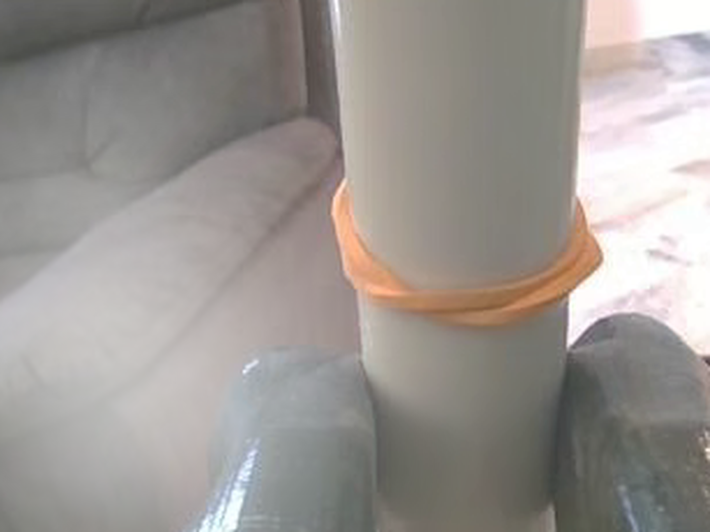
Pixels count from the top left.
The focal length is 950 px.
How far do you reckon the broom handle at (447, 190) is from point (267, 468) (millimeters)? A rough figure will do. 26 millimetres
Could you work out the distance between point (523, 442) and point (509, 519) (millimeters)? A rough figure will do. 11 millimetres
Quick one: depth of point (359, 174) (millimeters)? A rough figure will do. 80 millimetres
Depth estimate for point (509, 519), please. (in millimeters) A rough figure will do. 95 millimetres
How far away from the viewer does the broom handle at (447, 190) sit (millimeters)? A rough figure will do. 75 millimetres
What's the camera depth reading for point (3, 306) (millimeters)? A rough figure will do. 981 millimetres
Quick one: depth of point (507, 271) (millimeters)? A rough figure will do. 79 millimetres
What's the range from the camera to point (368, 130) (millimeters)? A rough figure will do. 77 millimetres
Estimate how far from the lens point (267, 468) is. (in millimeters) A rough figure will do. 71 millimetres
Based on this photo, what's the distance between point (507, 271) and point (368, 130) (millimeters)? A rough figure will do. 17 millimetres
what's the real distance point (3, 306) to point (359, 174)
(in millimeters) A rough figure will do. 973 millimetres
